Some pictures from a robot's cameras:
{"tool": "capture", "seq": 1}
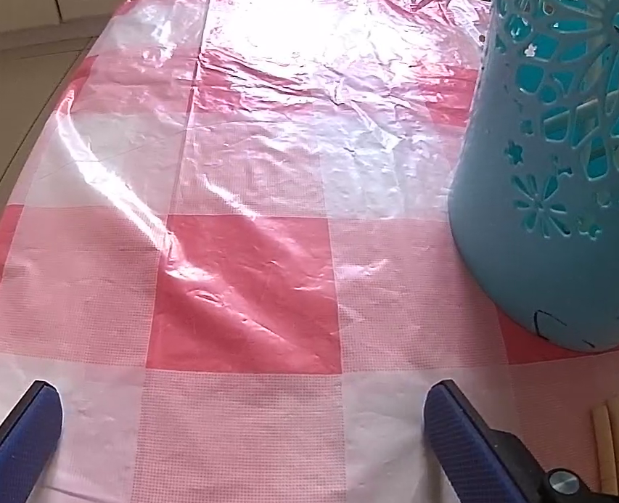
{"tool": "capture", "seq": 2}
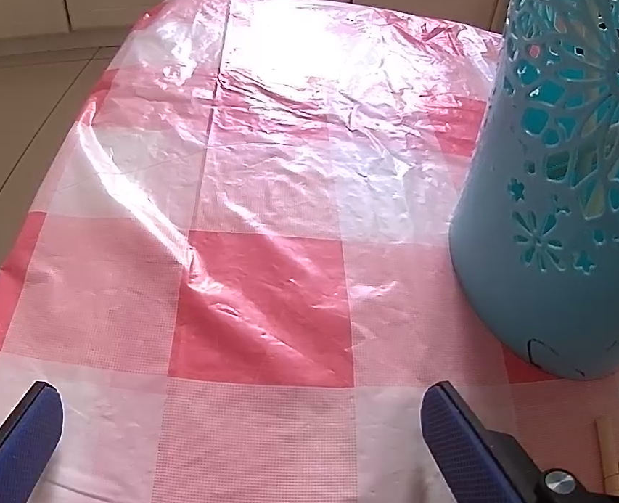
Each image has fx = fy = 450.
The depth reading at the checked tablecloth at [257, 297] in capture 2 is 14.1 cm.
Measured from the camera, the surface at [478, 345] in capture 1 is 13.1 cm away.
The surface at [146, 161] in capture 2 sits 17.1 cm from the camera.
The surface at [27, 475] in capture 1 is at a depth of 7.8 cm.
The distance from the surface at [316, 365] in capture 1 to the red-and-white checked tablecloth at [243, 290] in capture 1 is 3.2 cm.
